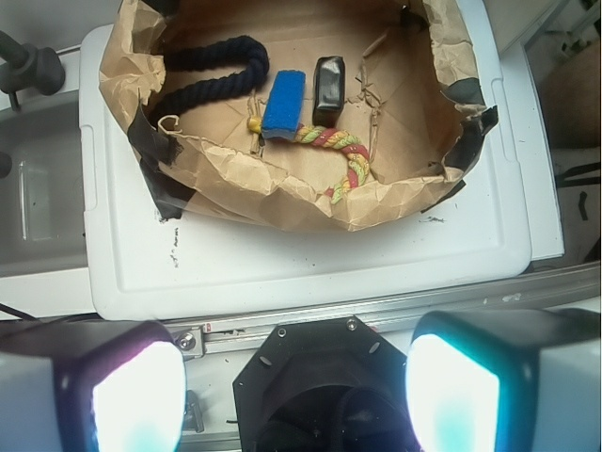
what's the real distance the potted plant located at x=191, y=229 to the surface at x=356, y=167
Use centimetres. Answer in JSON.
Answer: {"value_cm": null}
Depth to the surface at x=197, y=293, please. Use centimetres. Answer in JSON.
Answer: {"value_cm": 27.9}
Could you check if the blue sponge is closer to the camera than 50 cm? Answer in JSON.
Answer: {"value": true}
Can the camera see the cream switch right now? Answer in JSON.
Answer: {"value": false}
Is it more than 49 cm from the camera to the surface at x=374, y=46? Answer in JSON.
Answer: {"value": false}
